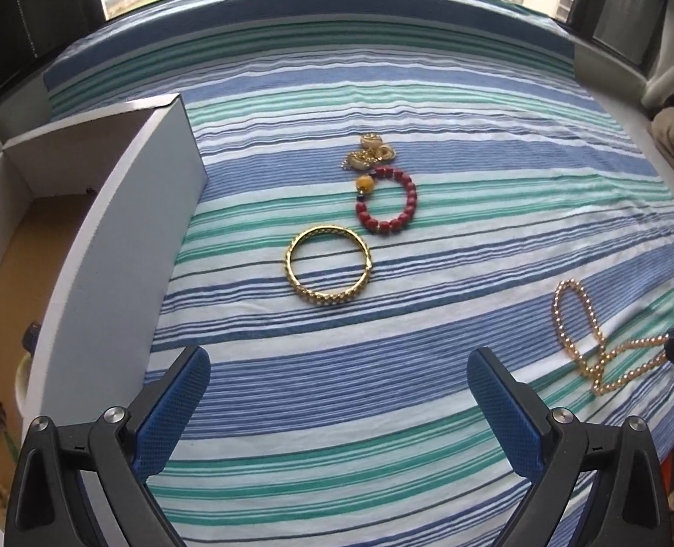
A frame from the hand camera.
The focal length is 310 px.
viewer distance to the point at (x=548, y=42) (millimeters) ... 445
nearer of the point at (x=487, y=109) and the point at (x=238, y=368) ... point at (x=238, y=368)
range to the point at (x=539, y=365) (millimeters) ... 194
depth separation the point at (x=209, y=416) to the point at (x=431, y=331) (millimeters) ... 35
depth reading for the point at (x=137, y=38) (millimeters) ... 325
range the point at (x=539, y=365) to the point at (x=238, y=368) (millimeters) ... 221
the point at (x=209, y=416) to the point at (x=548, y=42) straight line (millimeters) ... 910
